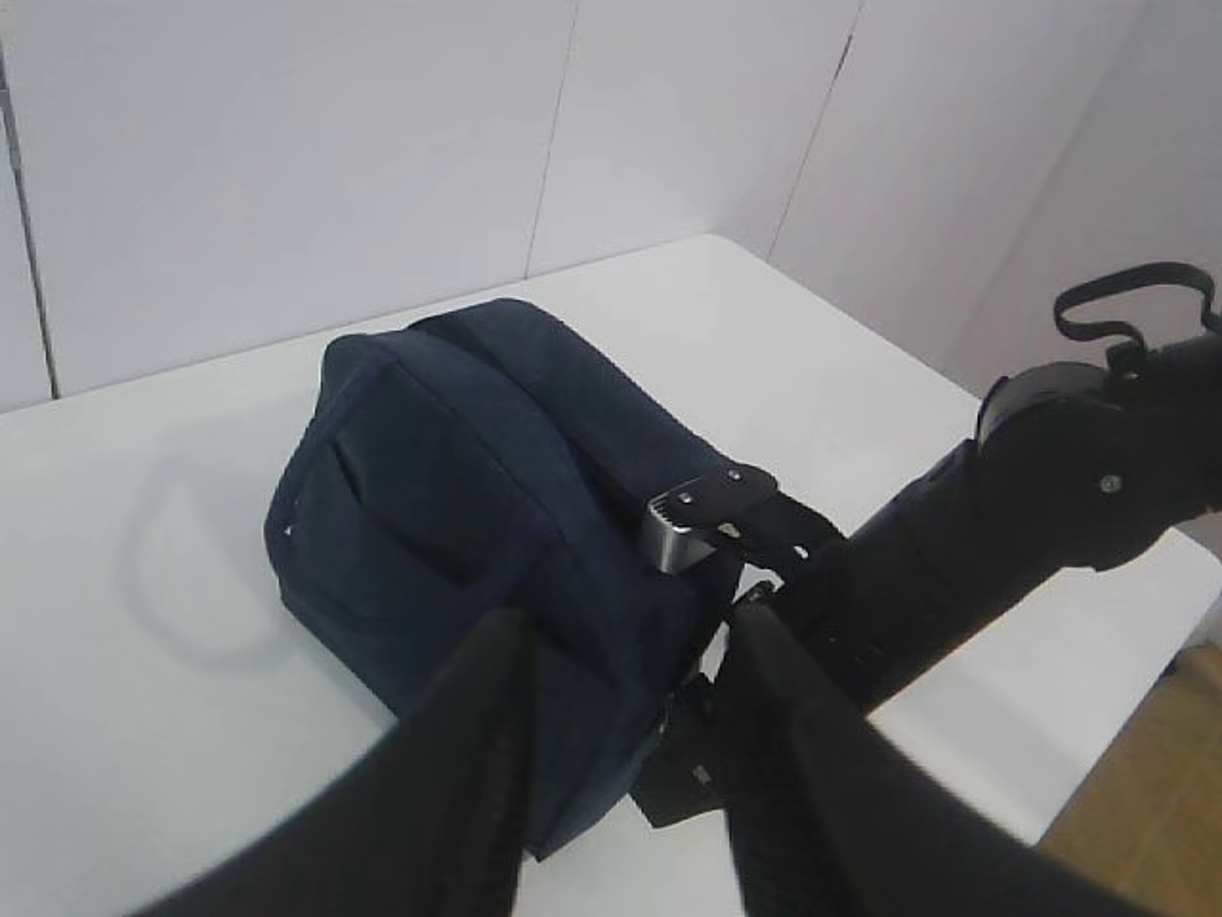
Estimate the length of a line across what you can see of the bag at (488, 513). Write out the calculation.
Real size ≈ 21.8 cm
Opposite edges: (327, 351), (667, 694)
Apparent size = √((667 − 327)² + (694 − 351)²) = 483 px
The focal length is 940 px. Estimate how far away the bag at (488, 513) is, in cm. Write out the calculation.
Distance from the camera = focal length × real size / apparent size = 940 × 21.8 / 483 = 42.4 cm
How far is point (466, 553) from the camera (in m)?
0.404
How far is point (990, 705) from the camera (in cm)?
59.3
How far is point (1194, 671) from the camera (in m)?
1.601
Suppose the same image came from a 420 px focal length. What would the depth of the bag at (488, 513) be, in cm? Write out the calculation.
Distance from the camera = focal length × real size / apparent size = 420 × 21.8 / 483 = 19.0 cm
